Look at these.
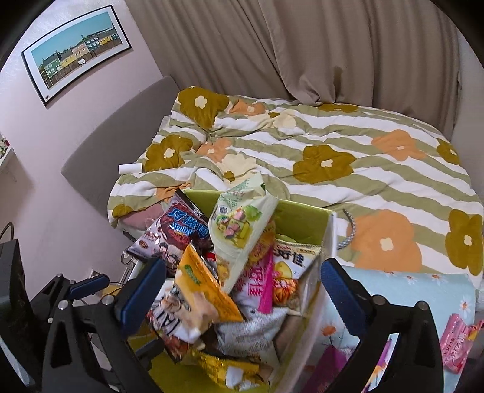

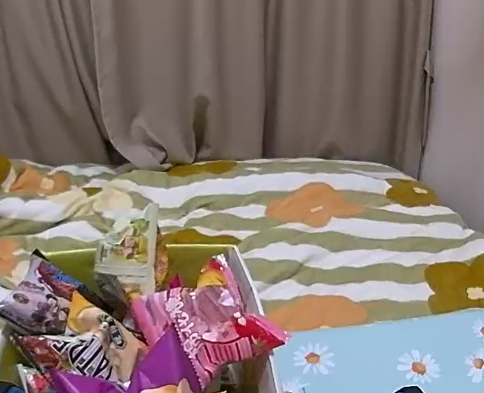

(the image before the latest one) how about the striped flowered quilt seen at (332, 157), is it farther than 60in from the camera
No.
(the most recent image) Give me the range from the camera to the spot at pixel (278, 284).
Around 33.9in.
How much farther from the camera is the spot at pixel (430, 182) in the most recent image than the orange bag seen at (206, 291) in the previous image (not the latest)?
54.4in.
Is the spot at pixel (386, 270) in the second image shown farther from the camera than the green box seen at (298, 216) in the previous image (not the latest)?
Yes.
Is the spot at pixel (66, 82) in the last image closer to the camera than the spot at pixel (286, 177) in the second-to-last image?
No.
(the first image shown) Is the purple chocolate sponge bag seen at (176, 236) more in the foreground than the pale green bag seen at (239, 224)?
No.
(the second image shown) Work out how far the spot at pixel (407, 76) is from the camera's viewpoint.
Around 55.5in.
